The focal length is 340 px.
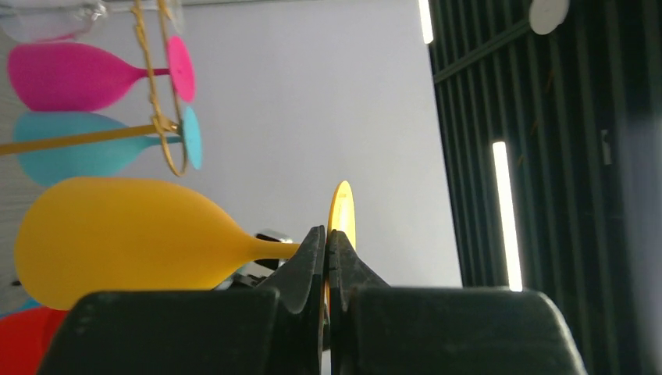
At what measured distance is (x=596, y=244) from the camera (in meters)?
1.78

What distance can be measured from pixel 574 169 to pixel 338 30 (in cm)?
156.3

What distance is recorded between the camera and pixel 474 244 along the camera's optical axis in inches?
110.52

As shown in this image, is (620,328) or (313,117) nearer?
(313,117)

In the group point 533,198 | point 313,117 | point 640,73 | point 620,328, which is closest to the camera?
point 313,117

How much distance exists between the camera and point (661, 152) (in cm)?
136.6

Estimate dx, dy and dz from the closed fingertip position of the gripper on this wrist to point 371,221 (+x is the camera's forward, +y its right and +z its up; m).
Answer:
(0.778, 0.114, -0.072)

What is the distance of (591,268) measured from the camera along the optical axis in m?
1.82

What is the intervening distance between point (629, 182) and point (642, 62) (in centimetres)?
50.1

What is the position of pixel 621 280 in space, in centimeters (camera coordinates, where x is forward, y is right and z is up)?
(166.6, 145.3, -45.7)

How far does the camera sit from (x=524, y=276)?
91.39 inches

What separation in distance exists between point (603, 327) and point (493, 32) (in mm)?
1807

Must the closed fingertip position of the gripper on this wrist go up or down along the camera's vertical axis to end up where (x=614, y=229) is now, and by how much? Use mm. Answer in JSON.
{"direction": "down", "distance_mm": 183}

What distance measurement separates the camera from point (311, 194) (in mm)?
890

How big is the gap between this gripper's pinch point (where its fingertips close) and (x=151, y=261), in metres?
0.08

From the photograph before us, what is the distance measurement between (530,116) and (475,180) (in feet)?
2.38

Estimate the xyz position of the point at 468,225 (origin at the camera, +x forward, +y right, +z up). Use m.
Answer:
(2.832, 1.154, -0.311)

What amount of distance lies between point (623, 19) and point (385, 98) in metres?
1.22

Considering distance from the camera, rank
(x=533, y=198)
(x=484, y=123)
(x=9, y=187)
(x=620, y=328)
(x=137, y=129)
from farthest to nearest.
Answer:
(x=484, y=123) > (x=533, y=198) > (x=620, y=328) > (x=9, y=187) > (x=137, y=129)

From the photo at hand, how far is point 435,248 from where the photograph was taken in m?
0.97

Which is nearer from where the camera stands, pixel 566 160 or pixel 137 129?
pixel 137 129

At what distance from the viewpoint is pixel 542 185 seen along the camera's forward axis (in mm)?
2005

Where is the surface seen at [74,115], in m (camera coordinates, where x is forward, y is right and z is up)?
(0.364, -0.280, 0.080)

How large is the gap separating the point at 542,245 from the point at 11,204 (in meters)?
2.43

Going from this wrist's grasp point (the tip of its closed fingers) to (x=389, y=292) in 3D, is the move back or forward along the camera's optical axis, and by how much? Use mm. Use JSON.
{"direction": "back", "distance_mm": 115}

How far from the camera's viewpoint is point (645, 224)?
1.48 metres

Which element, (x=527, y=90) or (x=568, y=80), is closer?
(x=568, y=80)
